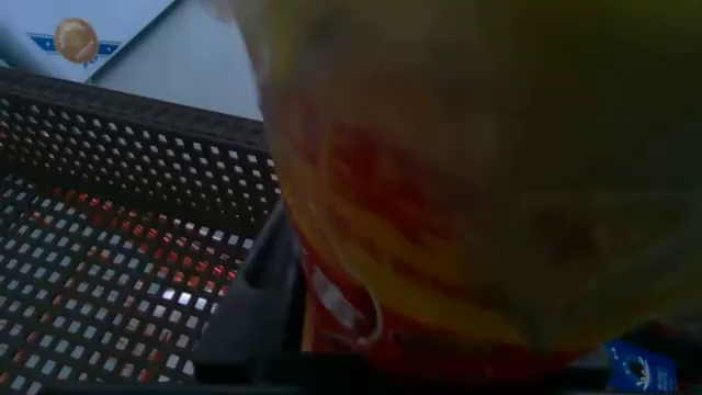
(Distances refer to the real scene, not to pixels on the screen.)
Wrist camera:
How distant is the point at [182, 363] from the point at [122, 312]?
5.1 cm.
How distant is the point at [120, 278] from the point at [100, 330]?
3.1 cm.
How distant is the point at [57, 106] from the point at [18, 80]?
3.4 cm.
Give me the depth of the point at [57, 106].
20.0 cm.
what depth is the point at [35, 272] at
22.9 cm.
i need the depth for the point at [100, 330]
21.1 cm.
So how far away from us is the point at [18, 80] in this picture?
20.7 cm.
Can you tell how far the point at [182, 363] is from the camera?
20.2 cm.
